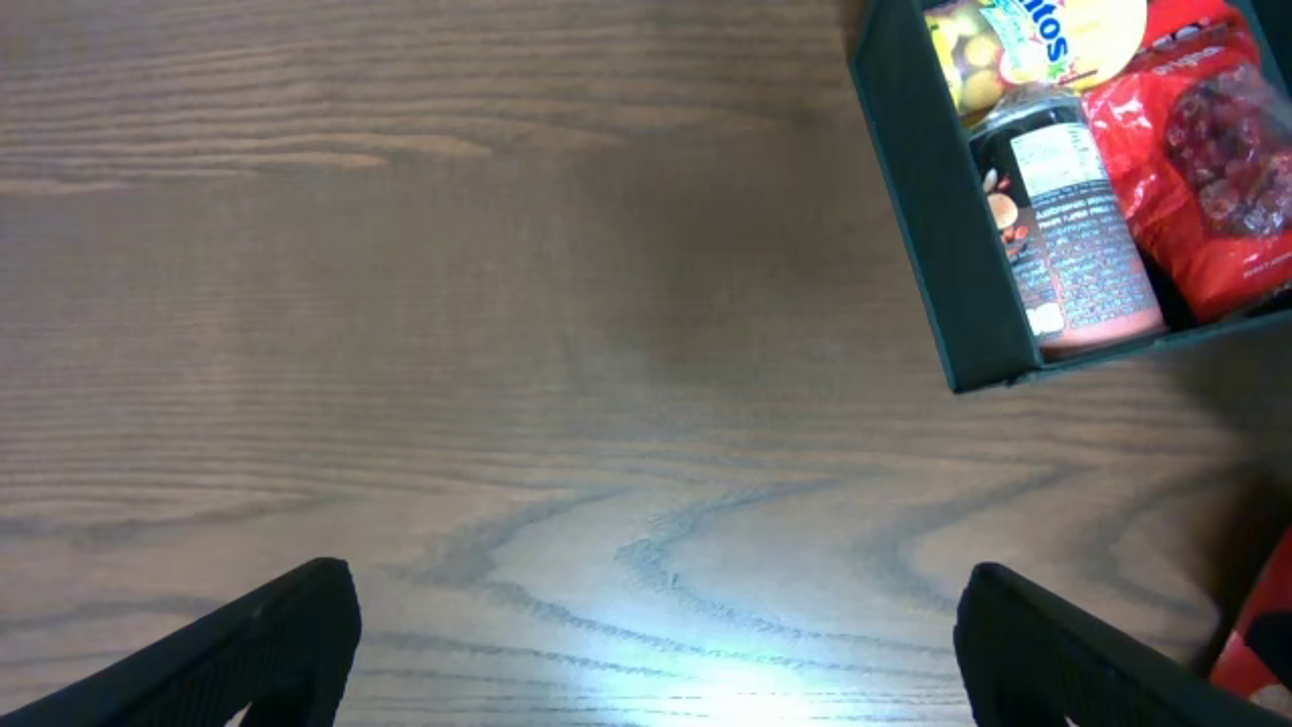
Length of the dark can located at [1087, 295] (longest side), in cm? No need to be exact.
10 centimetres

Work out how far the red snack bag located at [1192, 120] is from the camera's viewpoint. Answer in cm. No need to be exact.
28 centimetres

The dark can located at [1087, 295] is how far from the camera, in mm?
246 millimetres

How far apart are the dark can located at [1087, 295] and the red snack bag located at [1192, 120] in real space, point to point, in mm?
106 millimetres

